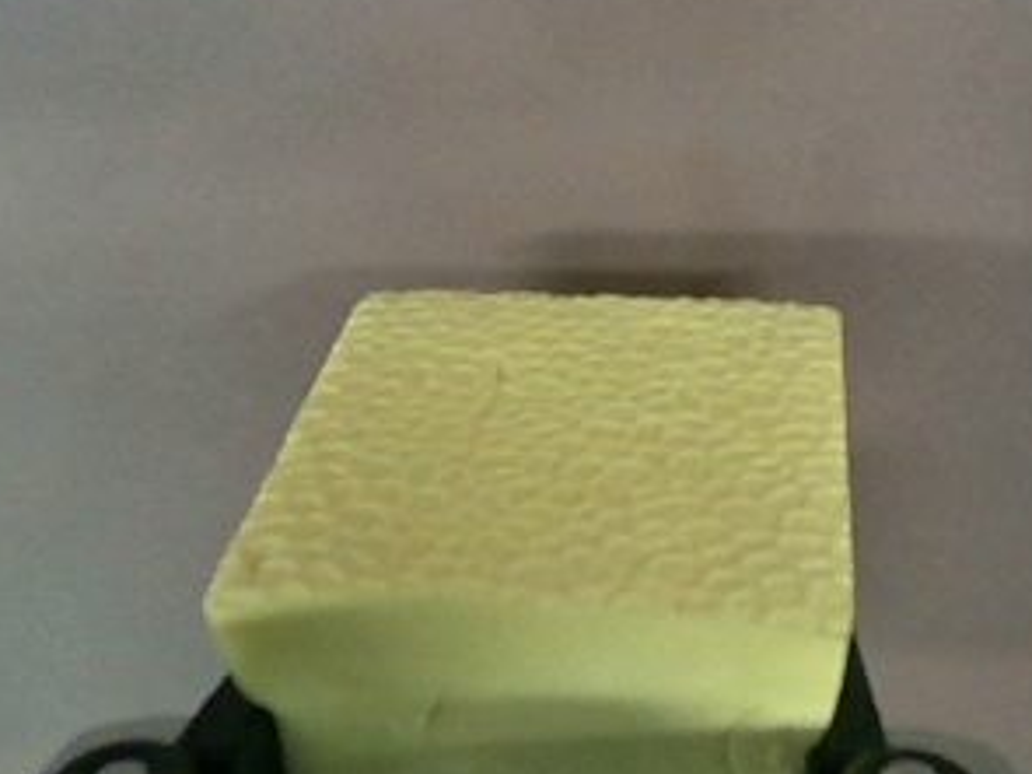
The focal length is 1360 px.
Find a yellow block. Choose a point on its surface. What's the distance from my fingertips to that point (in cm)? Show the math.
Where the fingertips would meet: at (562, 699), depth ≈ 16.4 cm
Yellow block: at (533, 593), depth ≈ 11.8 cm
Ahead = object depth - fingertip depth = 11.8 - 16.4 = -4.6 cm
Right of the fingertips ≈ 0.0 cm
Down from the fingertips ≈ -2.7 cm
Total distance = √(ahead² + right² + down²) = √((-4.6)² + 0.0² + (-2.7)²) = 5.3 cm
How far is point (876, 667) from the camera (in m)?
0.23
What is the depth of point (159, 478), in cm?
21.5
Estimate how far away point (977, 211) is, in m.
0.19
